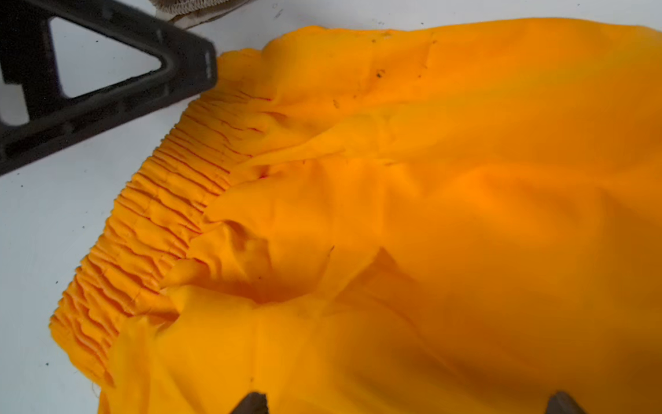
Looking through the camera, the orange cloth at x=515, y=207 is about 163 mm away.
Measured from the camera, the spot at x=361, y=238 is 186 mm away.
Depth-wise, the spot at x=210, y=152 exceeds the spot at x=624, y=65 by 81 mm.
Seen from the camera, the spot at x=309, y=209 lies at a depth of 197 mm.
